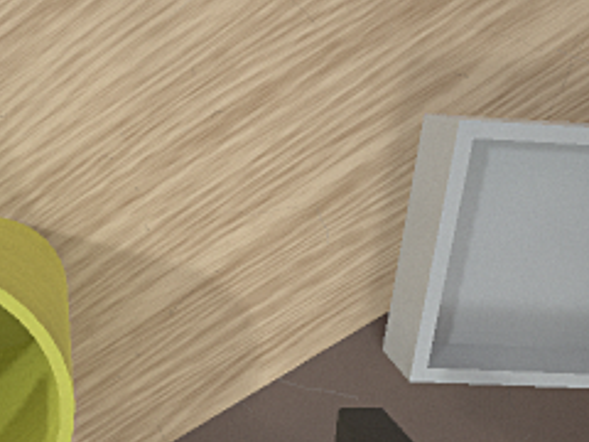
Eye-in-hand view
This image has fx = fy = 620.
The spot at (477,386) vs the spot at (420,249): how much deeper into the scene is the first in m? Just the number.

0.037

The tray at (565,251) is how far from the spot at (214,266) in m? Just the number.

0.119

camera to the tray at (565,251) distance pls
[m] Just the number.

0.233

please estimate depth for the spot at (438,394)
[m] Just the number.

0.242

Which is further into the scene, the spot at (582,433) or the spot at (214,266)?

spot at (582,433)

